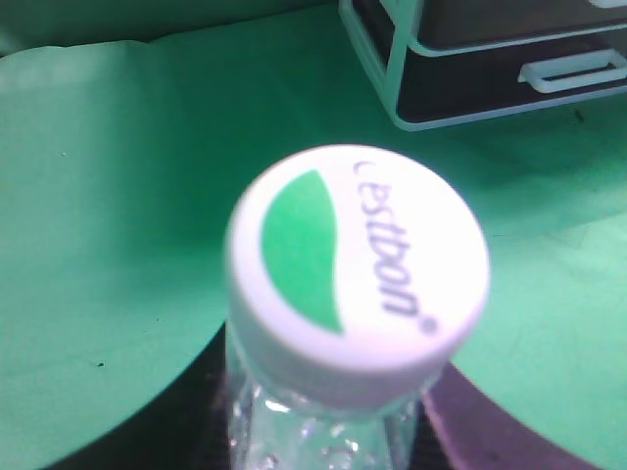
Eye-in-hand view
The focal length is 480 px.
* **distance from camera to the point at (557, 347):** 37.5 centimetres
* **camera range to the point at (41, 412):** 34.3 centimetres
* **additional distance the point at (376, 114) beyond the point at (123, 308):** 13.5 centimetres
